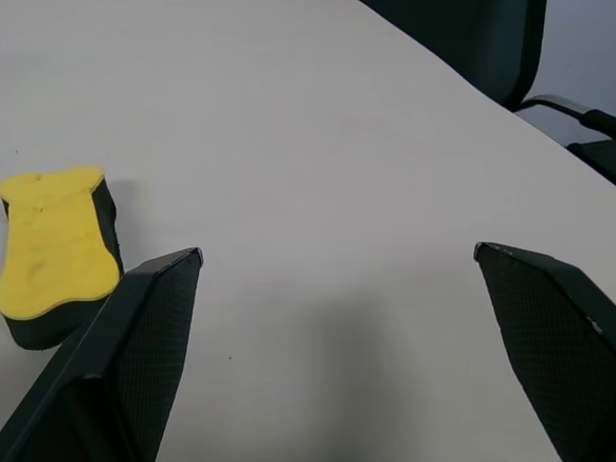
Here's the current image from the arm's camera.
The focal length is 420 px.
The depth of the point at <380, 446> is 11.2cm.
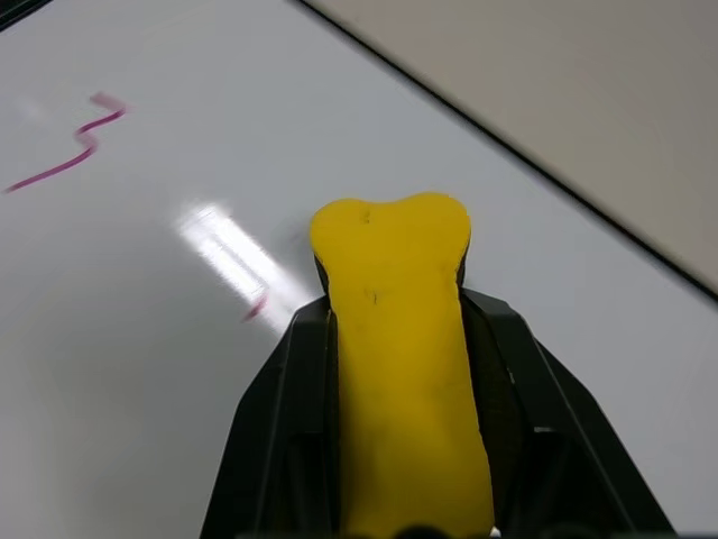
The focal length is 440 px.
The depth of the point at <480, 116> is 14.6cm.
